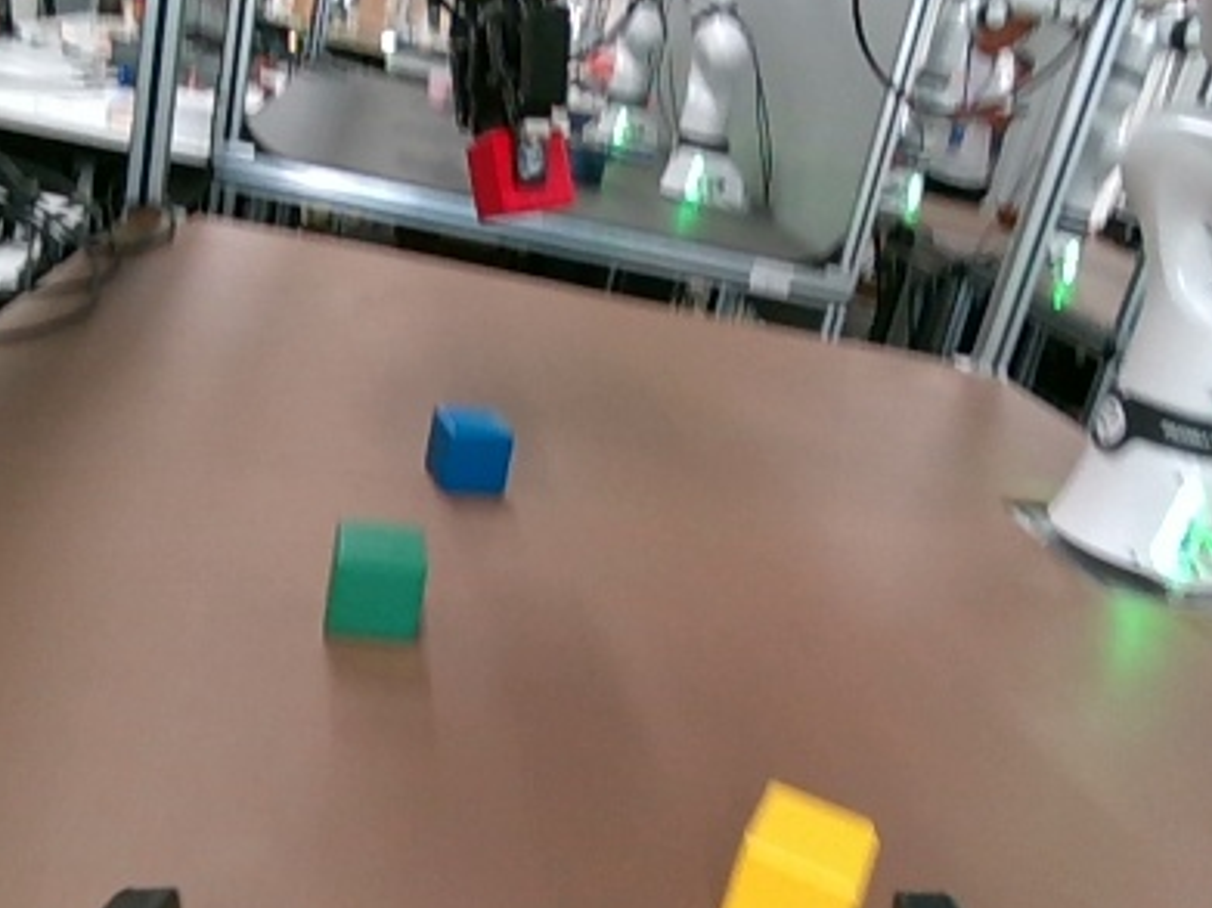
(1) Looking from the bottom of the picture upward, is the red block at 494,184 seen later than the blue cube at 469,450?
Solution: yes
(2) Discarding the one that sits lower in the picture, which of the red block at 494,184 or the blue cube at 469,450 is kept?
Solution: the red block
